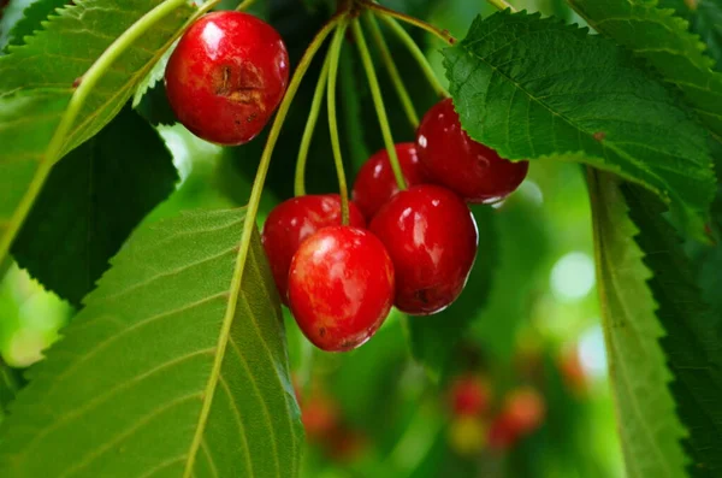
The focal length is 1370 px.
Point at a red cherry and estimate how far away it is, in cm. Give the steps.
Pixel: (228, 76)
Opposite edges: (205, 139), (249, 15)
Apparent span = sqrt((249 - 205)^2 + (139 - 15)^2) = 132 px
Physical span ≈ 2.1 cm
Distance = focal length * physical span / apparent span = 1370 * 2.1 / 132 = 21.8 cm
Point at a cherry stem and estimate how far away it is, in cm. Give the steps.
Pixel: (333, 121)
Opposite edges: (343, 17), (343, 224)
Apparent span = 224 - 17 = 207 px
Physical span ≈ 3.7 cm
Distance = focal length * physical span / apparent span = 1370 * 3.7 / 207 = 24.5 cm
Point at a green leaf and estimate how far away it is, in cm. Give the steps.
Pixel: (576, 107)
Opposite edges: (447, 49), (711, 175)
Apparent span = sqrt((711 - 447)^2 + (175 - 49)^2) = 293 px
Physical span ≈ 4.6 cm
Distance = focal length * physical span / apparent span = 1370 * 4.6 / 293 = 21.5 cm
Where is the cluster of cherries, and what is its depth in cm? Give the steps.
Pixel: (382, 213)
Opposite edges: (179, 43), (457, 293)
Apparent span = sqrt((457 - 179)^2 + (293 - 43)^2) = 374 px
Physical span ≈ 6.2 cm
Distance = focal length * physical span / apparent span = 1370 * 6.2 / 374 = 22.7 cm
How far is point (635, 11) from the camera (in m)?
0.22
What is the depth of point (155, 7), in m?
0.21
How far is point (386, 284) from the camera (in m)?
0.22
